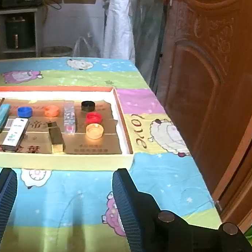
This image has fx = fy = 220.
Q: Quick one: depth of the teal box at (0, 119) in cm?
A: 36.9
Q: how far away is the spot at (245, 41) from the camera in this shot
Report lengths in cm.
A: 53.7
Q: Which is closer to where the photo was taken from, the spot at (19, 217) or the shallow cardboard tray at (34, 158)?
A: spot at (19, 217)
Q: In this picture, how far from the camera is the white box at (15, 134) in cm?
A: 34.8
